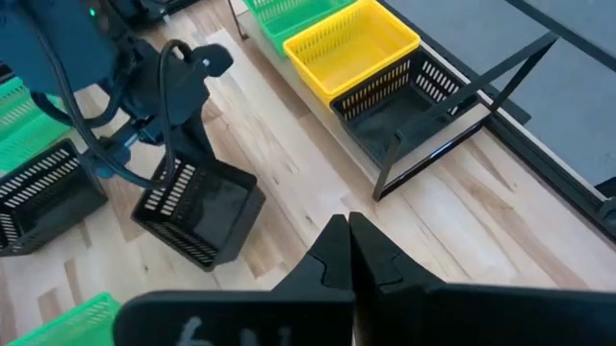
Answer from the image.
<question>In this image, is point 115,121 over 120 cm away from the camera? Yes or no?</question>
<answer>No</answer>
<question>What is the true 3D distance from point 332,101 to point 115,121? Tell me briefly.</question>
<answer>That's roughly 39.8 cm.</answer>
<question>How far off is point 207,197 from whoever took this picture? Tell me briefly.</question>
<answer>That's 42.3 cm.</answer>
